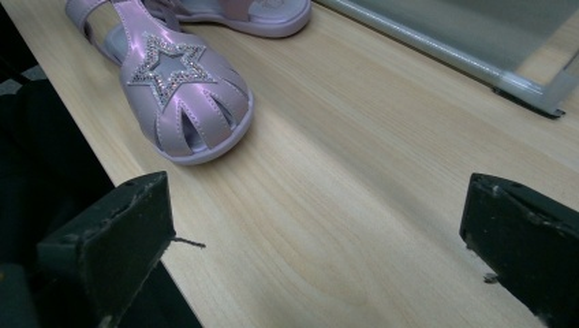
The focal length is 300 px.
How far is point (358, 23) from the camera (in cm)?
23.9
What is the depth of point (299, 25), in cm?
23.3
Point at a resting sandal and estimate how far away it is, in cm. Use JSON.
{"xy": [271, 18], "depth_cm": 23.1}
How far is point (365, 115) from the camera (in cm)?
18.9
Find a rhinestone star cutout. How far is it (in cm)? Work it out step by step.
Pixel: (148, 75)
Edge pixels: (139, 67), (208, 82)
Apparent span = sqrt((208 - 139)^2 + (82 - 67)^2) = 71 px
Real span ≈ 4.0 cm
Depth = focal length * real span / apparent span = 300 * 4.0 / 71 = 16.9 cm
